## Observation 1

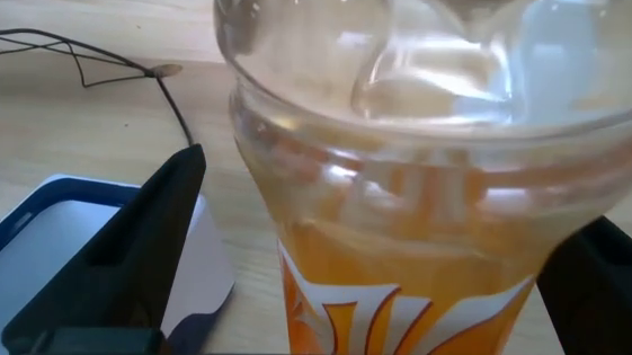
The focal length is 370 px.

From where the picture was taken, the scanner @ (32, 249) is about 0.164 meters away.
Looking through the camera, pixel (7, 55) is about 0.558 meters away.
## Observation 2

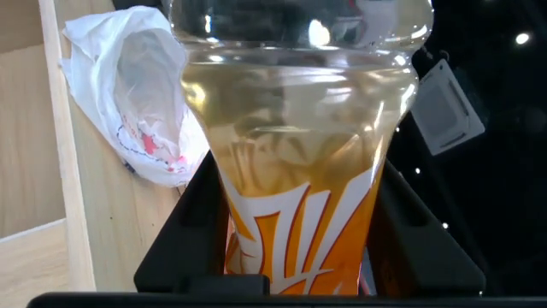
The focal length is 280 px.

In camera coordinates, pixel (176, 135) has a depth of 0.627 meters.
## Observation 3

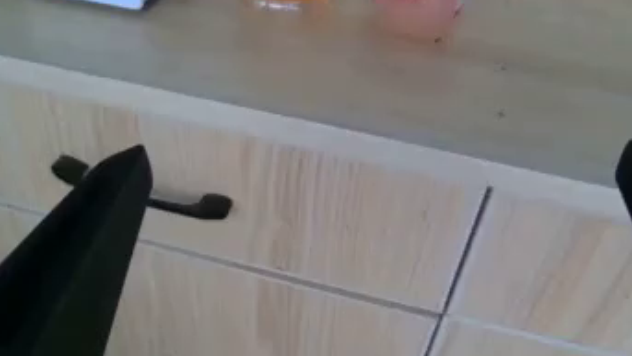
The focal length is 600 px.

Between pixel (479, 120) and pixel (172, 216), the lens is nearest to pixel (479, 120).
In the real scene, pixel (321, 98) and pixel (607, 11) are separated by 0.275 meters, point to point.
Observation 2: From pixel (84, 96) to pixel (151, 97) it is 0.259 meters.
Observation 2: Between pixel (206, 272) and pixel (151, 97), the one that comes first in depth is pixel (206, 272).
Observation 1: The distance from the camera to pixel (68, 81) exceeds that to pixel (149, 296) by 0.394 meters.
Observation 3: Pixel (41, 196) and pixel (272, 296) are 0.197 meters apart.
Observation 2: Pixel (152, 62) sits 0.573 meters from the camera.
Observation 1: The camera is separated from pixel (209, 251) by 0.179 meters.
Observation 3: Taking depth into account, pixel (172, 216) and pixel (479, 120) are 0.229 meters apart.
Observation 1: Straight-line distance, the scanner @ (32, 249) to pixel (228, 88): 0.296 meters.
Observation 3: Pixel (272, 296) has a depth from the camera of 0.492 meters.
